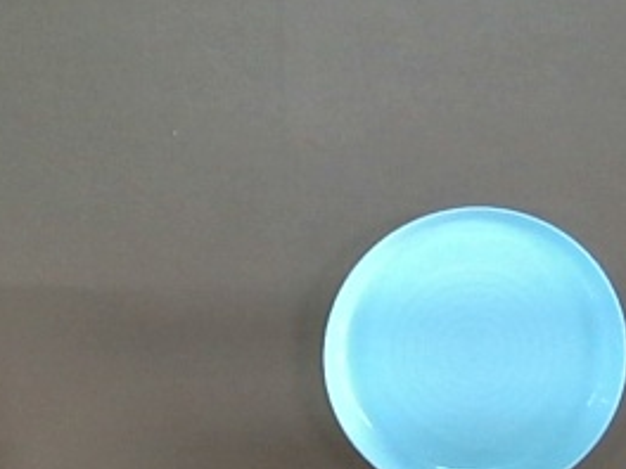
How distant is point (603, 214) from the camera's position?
0.55m

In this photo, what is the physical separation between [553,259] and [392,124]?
12.7cm

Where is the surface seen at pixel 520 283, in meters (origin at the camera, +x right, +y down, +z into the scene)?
(0.128, 0.030, 0.559)

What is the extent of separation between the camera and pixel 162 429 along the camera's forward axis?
58.5 cm

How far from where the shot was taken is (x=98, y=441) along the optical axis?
58.9cm

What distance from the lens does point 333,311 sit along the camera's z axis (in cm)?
55.1

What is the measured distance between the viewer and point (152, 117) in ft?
1.86

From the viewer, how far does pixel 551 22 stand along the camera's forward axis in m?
0.54

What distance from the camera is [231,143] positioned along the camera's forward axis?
1.854ft

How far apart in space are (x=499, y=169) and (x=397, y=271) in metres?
0.09

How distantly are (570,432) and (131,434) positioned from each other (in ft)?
0.91

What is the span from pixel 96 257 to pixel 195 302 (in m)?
0.07

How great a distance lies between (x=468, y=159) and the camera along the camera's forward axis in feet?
1.82

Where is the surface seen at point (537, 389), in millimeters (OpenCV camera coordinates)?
(141, 98, 563)

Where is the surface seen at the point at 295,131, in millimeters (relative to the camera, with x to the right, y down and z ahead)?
(-10, -61, 562)

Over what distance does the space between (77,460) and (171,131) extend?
0.721 feet

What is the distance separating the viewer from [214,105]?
1.850 ft

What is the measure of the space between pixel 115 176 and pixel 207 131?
6.3 centimetres
